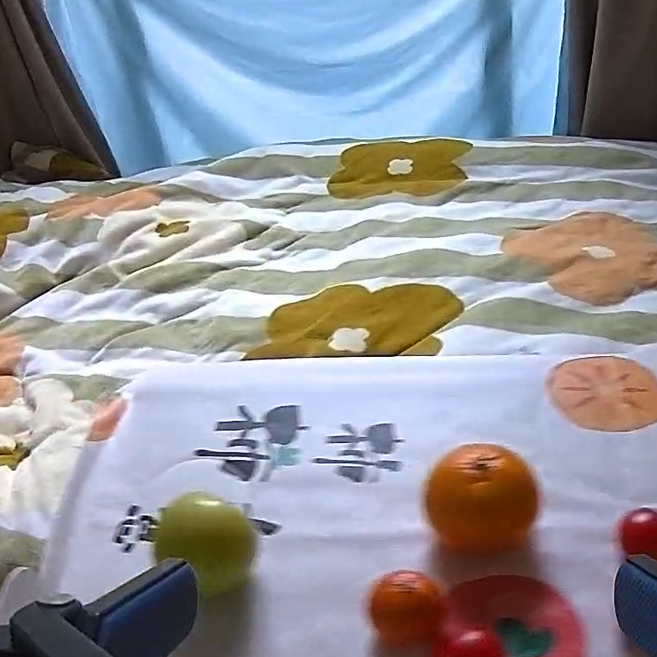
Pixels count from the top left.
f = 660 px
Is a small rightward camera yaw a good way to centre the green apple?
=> No
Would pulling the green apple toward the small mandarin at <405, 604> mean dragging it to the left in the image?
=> No
